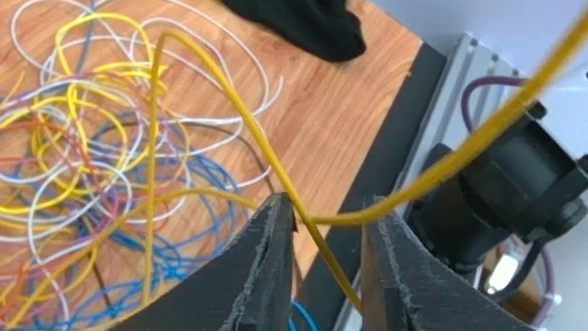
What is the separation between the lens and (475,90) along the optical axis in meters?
0.705

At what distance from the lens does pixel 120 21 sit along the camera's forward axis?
531mm

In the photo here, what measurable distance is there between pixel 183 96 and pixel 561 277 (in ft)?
1.192

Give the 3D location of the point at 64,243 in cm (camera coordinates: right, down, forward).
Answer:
(-12.9, 4.4, 40.0)

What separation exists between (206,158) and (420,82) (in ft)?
0.929

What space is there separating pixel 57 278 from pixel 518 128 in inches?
11.52

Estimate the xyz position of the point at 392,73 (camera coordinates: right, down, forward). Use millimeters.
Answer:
(96, -90, 665)

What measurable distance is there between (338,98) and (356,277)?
0.172 meters

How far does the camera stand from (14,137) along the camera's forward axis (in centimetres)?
43.2

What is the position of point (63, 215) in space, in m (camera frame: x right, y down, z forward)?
(-0.133, 0.028, 0.411)

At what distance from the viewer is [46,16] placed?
1.641 ft

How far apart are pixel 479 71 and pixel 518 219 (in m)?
0.325

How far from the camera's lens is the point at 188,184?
0.471 meters

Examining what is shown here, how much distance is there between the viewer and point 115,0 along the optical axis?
542 mm

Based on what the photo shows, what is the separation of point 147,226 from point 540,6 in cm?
50.3

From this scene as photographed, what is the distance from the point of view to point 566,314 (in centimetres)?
58.1

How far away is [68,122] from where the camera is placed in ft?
1.454

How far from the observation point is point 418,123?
64.4 cm
